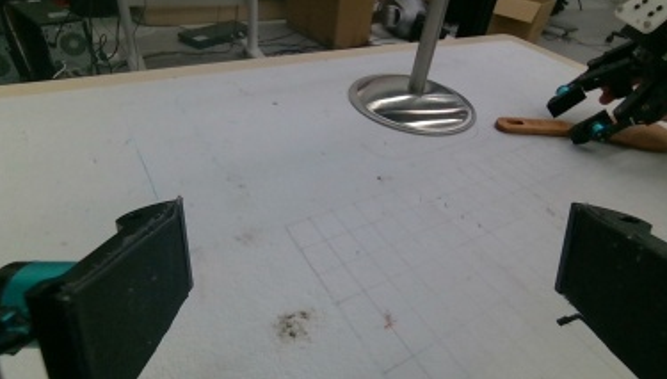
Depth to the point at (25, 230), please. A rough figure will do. Close to 25 centimeters.
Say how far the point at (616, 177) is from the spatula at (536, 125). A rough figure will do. ~9 centimeters
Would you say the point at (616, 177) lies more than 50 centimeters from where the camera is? no
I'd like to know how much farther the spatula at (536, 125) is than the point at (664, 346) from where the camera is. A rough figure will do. 37 centimeters.
